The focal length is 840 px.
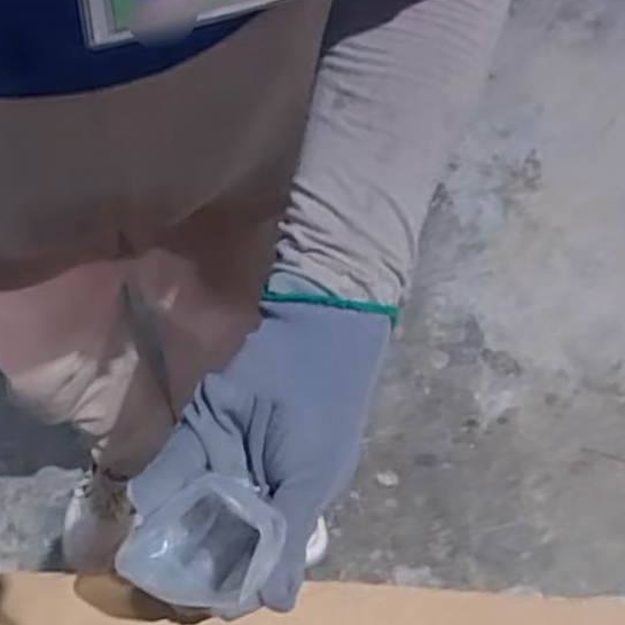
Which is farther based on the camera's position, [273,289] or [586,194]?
[586,194]

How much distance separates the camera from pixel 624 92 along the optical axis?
1687mm

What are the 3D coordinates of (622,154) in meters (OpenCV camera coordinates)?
(0.548, -0.280, 1.636)

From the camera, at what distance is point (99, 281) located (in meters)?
0.700

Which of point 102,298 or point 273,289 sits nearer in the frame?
point 273,289

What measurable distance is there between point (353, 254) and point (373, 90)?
0.073 meters

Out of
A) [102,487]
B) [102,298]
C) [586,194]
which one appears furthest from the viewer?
[586,194]

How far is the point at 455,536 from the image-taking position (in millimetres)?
1215

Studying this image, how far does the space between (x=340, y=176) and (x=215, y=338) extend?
1.236ft

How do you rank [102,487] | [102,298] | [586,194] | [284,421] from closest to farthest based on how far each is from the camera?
[284,421] < [102,298] < [102,487] < [586,194]

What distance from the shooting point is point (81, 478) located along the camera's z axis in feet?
3.897

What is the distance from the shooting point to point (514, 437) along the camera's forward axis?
1300 mm

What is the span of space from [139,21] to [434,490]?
106.5cm

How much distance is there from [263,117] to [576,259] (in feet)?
3.434

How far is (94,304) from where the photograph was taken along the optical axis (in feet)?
2.296

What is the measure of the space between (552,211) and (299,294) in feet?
3.999

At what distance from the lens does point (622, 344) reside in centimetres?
138.3

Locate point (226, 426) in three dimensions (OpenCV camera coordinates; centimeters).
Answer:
(-4.0, 5.2, 38.0)

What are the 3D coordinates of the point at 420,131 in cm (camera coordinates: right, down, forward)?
(4.7, -8.1, 39.8)

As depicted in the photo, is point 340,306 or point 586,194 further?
point 586,194

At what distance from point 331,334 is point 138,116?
204mm

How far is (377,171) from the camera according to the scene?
38.8cm

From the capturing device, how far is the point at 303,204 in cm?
39.6
